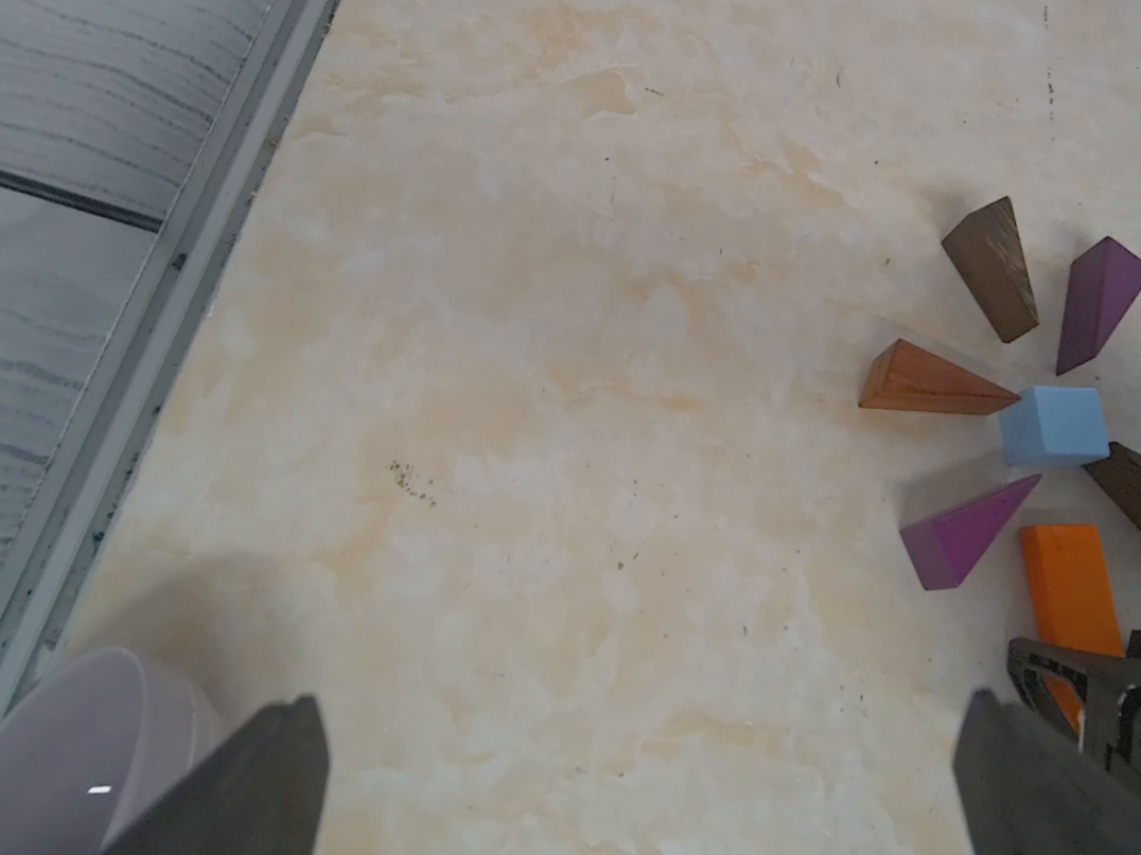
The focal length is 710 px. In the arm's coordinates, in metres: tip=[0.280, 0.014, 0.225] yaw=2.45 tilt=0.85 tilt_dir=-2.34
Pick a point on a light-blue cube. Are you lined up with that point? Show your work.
Light-blue cube: at (1053, 428)
Where the gripper would land if it went straight down: (577, 657)
Offset right in the image ≈ 0.205 m
Offset up in the image ≈ 0.087 m
Image right, in the arm's axes = (cos(yaw), sin(yaw)) = (cos(2.45), sin(2.45)) = (-0.770, 0.638)
Image up, in the arm's axes = (-sin(yaw), cos(yaw)) = (-0.638, -0.770)
Move = offset right × image right + offset up × image up = 0.205 × (-0.770, 0.638) + 0.087 × (-0.638, -0.770) = (-0.213, 0.064) m
Target = tip + move = (0.280, 0.014) + (-0.213, 0.064) = (0.067, 0.078) m
Length of the move = √((-0.213)² + 0.064²) = 0.222 m
Lined up (within 0.02 m)? 0.222 ≥ 0.02, so no
